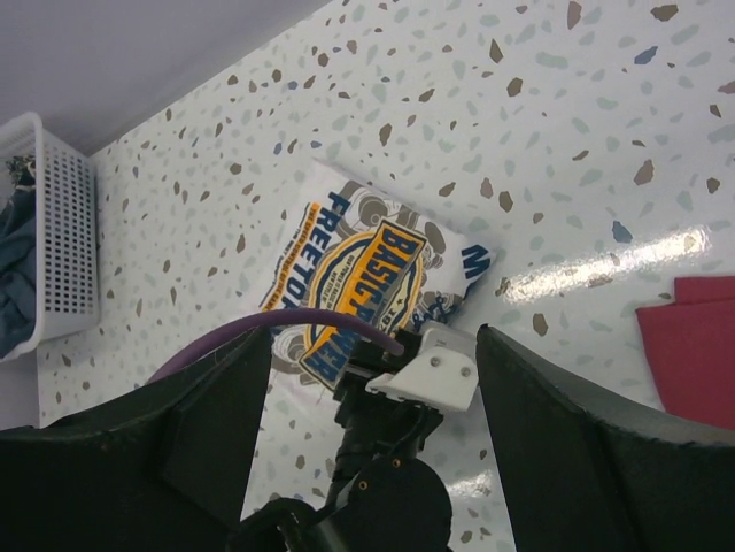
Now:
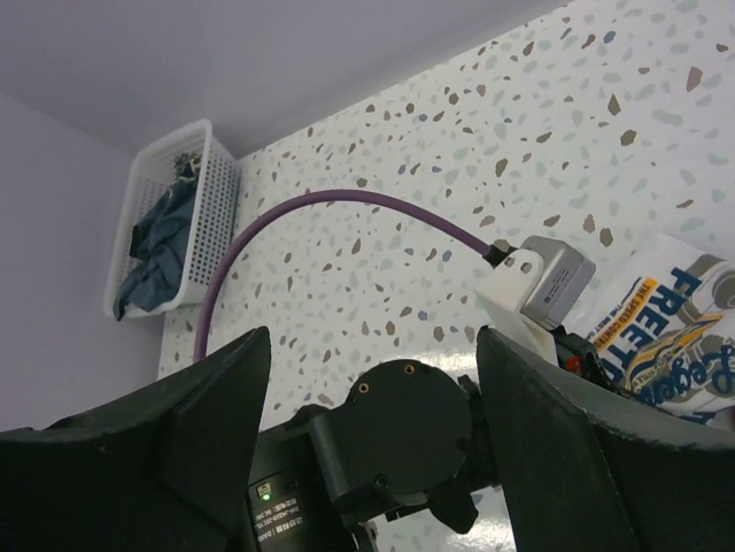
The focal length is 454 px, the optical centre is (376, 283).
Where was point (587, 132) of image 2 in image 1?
[471, 85]
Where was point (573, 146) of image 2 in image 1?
[459, 102]
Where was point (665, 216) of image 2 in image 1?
[562, 172]
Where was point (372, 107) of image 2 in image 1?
[234, 78]
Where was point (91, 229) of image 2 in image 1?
out of view
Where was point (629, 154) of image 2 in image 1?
[518, 106]
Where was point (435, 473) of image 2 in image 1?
moved
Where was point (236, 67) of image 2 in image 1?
[51, 42]
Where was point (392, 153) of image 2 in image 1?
[264, 130]
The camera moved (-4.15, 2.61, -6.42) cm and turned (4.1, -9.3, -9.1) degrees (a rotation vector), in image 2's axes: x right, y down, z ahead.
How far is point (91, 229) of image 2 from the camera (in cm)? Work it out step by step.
In image 1: out of view, so can't triangulate
Estimated depth ~ 86.5 cm
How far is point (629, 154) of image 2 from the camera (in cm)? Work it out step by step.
In image 1: (518, 106)
Lens distortion: small
Without the rotation = (518, 106) rotated by (-4.1, 9.3, 9.1) degrees = (625, 163)
Shift in y = 163 - 154 = 9 px, too small to triangulate
Estimated depth ~ 47.7 cm
